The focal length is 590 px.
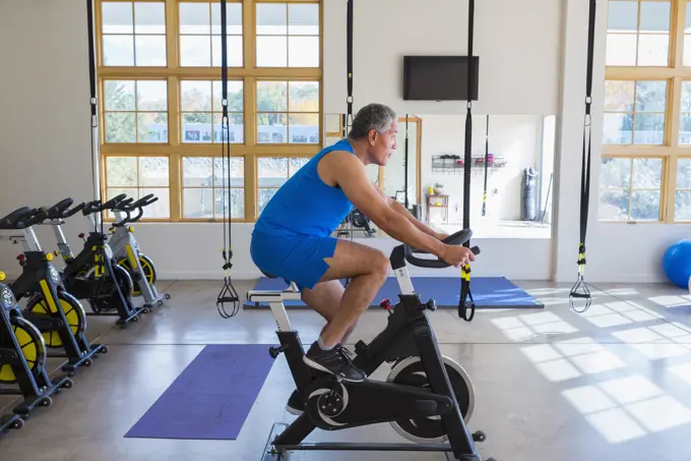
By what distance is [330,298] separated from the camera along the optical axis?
2.98m

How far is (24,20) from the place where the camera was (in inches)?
287

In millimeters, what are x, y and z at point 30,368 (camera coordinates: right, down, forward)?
(-1976, 868, 3711)

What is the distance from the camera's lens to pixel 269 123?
7660mm

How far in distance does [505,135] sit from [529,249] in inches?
231

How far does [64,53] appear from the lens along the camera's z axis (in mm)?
7316

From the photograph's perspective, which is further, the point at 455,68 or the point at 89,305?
the point at 455,68

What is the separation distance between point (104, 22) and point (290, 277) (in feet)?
20.5

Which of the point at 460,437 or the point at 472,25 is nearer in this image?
the point at 460,437

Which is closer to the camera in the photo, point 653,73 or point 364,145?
point 364,145

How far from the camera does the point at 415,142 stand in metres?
9.90

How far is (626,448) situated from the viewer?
309 cm

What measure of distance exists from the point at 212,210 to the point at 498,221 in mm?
7034

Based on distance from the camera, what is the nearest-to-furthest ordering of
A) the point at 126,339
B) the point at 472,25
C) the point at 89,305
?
the point at 472,25 → the point at 126,339 → the point at 89,305

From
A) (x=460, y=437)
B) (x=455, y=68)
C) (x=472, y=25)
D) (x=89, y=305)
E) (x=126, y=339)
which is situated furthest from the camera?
(x=455, y=68)

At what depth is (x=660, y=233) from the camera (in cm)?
752

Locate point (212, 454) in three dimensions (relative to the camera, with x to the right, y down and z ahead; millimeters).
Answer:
(-677, 1141, 3014)

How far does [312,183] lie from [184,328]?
126 inches

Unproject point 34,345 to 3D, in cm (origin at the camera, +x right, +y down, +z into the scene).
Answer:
(-195, 72, 370)

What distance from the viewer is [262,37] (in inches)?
297

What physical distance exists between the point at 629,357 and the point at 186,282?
510 centimetres

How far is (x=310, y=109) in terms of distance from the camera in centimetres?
764

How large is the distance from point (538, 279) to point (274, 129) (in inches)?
154
